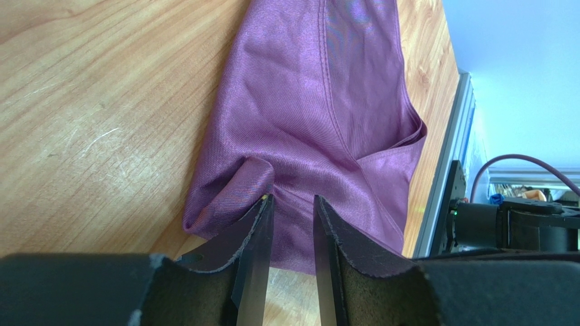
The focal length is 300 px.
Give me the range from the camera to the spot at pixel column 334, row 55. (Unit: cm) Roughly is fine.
Around 22 cm
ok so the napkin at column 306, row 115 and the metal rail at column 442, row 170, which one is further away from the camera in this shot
The metal rail
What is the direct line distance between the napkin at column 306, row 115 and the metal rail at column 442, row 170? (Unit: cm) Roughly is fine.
Around 32 cm
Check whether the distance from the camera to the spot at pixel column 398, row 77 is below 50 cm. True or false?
True
